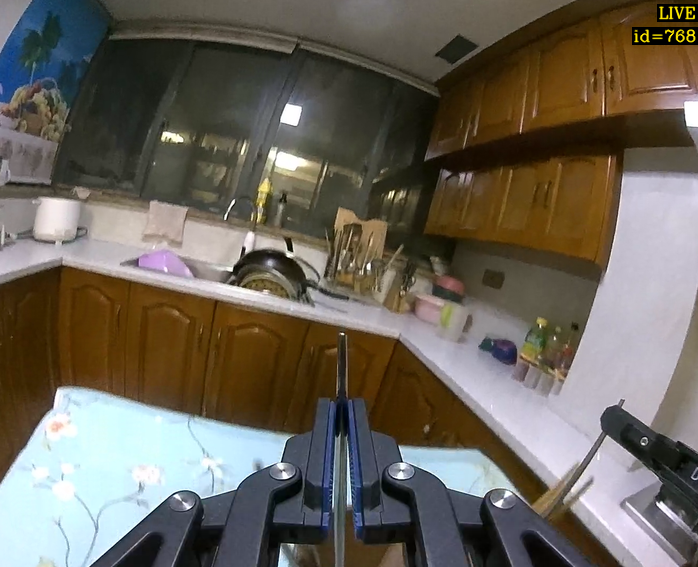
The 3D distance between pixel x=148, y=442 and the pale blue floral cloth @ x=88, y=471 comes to 9.7cm.
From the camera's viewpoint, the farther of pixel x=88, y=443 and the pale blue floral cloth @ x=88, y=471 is pixel x=88, y=443.
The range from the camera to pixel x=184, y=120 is 150.9cm.
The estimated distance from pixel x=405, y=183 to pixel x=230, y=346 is 139.4cm.
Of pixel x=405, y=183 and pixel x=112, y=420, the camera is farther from pixel x=405, y=183.
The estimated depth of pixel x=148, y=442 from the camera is 31.9cm.
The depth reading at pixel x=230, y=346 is 105.9cm.
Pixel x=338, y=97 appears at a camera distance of 171.7cm.
